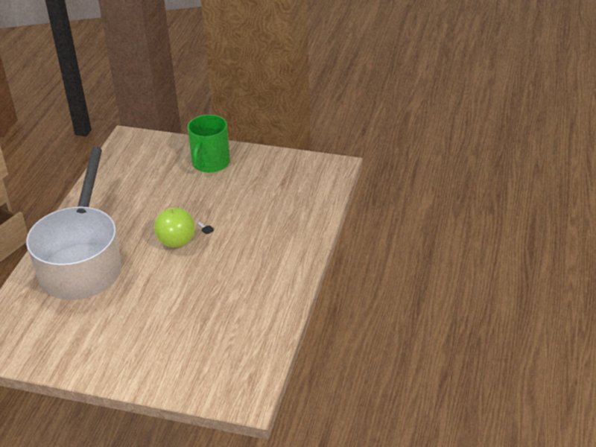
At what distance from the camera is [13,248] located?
10.624 feet

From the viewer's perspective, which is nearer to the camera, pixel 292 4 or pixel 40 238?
pixel 40 238

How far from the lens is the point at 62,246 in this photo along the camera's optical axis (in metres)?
1.898

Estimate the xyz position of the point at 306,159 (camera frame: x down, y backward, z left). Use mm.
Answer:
(-147, -2117, -20)

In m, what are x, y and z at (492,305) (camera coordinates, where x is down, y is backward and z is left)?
(0.266, -3.005, -0.630)

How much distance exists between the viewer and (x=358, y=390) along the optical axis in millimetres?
2756

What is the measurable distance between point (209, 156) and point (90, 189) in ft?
0.962

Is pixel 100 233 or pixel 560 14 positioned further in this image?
pixel 560 14

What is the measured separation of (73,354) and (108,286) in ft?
0.574

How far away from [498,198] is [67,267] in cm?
205.9

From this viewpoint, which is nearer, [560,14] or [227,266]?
[227,266]

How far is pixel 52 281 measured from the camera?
1.764 m

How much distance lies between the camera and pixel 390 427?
8.695ft

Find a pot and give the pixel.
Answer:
(75, 245)

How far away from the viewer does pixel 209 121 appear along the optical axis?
2.098 metres

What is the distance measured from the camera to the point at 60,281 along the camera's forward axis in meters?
1.758

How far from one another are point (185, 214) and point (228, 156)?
0.273 meters

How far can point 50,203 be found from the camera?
3469 millimetres
